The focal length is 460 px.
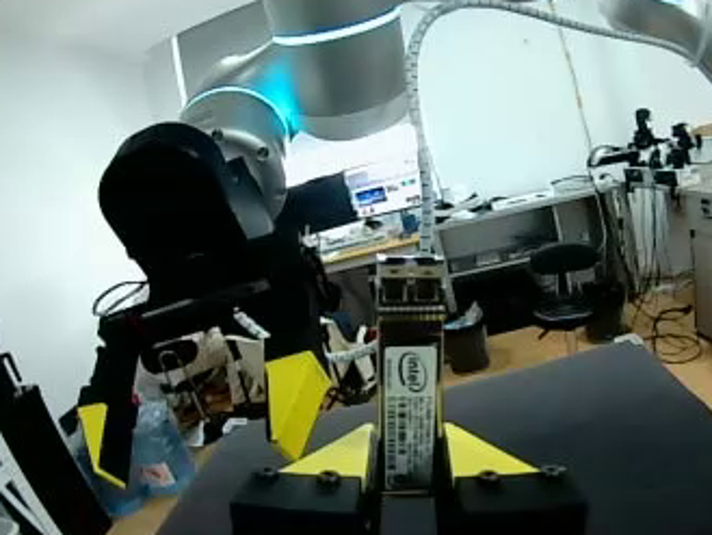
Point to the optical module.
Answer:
[407,371]

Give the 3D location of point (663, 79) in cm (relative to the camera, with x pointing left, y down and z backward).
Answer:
(-206.3, -129.4, -239.2)

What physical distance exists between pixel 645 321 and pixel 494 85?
1.753 m

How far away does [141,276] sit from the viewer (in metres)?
2.826

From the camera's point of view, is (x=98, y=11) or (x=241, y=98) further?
(x=98, y=11)

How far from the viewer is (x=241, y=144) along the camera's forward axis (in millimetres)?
284

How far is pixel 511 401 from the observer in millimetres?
577

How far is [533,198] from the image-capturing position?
2.447 meters

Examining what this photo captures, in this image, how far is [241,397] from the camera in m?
2.032

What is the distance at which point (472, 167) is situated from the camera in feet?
9.299

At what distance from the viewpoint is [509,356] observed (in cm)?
227.2

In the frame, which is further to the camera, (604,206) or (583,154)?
(583,154)

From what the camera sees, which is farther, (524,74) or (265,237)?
(524,74)

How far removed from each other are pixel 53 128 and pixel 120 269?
979 mm

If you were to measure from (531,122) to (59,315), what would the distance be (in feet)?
10.020

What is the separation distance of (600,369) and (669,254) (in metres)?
2.226

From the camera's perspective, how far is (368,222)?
9.677 ft

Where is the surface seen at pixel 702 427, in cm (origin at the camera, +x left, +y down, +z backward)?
(-36.9, 18.0, -36.7)
